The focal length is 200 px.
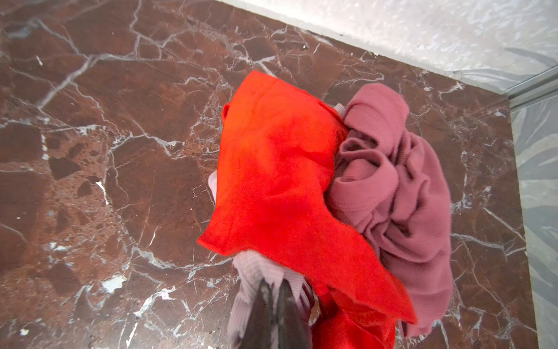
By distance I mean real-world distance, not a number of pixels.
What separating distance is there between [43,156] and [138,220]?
0.122 m

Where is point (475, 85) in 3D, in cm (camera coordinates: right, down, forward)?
(37.0, -15.3, 35.6)

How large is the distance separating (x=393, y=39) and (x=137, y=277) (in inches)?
19.52

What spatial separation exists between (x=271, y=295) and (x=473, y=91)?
0.487 m

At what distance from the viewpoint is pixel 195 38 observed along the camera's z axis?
0.273 m

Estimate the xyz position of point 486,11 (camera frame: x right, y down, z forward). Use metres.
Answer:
(0.309, -0.222, 0.283)

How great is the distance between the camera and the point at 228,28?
0.938 ft

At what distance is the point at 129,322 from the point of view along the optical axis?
0.199 metres

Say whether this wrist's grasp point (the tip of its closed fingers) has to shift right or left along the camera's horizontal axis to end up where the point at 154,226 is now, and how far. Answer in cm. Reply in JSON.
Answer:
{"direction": "left", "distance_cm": 13.0}

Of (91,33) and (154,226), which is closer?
(154,226)

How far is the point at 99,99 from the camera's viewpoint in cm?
23.6

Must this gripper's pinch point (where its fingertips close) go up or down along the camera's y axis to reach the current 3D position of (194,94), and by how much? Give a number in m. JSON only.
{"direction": "up", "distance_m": 0.151}

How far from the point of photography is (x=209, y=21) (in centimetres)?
28.2

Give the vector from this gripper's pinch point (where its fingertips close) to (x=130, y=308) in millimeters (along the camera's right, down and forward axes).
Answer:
(-144, 78, 107)

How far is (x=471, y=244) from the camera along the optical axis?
29.0 cm

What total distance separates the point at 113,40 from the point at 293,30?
0.816ft

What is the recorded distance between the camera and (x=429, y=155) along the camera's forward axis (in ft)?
0.516

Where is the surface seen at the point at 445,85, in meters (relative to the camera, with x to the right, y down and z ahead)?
(0.301, -0.146, 0.340)

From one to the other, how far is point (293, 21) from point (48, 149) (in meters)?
0.361

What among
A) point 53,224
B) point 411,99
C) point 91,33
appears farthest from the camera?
point 411,99

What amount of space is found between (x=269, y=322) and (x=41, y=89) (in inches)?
13.38

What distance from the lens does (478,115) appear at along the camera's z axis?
341mm

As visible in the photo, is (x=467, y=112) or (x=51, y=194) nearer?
(x=51, y=194)

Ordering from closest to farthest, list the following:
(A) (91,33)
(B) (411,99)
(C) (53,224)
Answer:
(C) (53,224) < (A) (91,33) < (B) (411,99)

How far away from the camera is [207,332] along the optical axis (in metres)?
0.210

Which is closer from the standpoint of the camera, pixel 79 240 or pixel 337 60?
pixel 79 240

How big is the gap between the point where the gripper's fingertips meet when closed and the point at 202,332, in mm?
172
